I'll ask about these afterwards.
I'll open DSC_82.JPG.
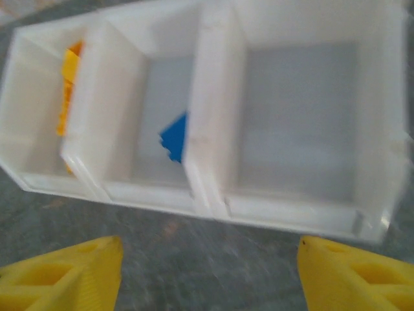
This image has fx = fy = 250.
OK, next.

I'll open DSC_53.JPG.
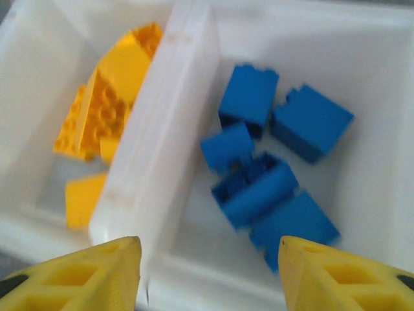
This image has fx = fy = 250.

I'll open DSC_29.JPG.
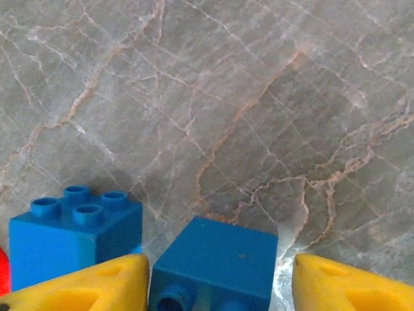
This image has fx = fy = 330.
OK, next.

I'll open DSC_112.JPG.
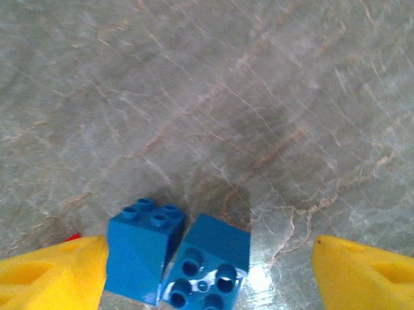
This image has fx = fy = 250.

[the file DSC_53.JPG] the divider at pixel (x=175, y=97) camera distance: 13 cm
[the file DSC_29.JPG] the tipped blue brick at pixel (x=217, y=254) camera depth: 10 cm
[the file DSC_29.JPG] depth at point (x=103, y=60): 12 cm
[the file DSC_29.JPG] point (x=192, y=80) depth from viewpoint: 12 cm
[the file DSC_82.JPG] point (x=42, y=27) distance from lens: 27 cm
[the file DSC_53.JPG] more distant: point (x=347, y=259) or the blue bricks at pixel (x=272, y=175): the blue bricks at pixel (x=272, y=175)
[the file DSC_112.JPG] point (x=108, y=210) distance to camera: 16 cm
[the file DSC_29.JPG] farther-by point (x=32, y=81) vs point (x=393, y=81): 3 cm
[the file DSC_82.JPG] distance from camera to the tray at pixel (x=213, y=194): 19 cm
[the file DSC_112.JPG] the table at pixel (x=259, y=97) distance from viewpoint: 14 cm
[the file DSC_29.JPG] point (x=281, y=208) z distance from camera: 12 cm
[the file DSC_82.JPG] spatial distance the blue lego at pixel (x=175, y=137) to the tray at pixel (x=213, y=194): 7 cm
